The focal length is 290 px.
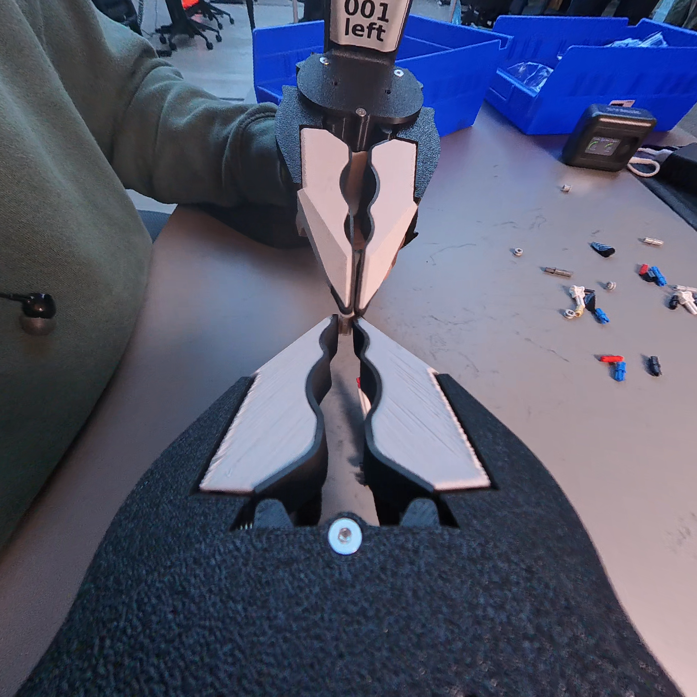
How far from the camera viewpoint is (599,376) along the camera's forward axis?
21.4 centimetres

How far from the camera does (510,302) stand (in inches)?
10.04

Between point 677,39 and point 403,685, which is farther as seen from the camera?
point 677,39

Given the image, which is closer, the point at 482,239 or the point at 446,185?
the point at 482,239

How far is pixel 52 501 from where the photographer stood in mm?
159

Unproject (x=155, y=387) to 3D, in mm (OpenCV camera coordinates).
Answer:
(-131, 27, 199)

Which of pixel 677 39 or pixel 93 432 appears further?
pixel 677 39

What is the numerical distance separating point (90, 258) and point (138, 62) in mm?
223

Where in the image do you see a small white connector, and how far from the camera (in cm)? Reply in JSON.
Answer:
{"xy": [345, 321], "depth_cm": 14.8}

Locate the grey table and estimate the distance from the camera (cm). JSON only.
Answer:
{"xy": [526, 396], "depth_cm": 20.4}

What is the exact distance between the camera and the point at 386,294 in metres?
0.257

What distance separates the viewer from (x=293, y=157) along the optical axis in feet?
0.492

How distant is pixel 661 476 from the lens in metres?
0.175

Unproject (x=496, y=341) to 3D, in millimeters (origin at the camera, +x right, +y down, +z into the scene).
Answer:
(116, -6, 230)

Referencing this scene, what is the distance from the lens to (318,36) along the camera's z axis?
0.420m

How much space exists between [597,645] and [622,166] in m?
0.560

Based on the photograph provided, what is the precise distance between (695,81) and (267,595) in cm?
77.6

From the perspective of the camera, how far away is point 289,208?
286mm

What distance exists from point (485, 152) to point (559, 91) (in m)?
0.126
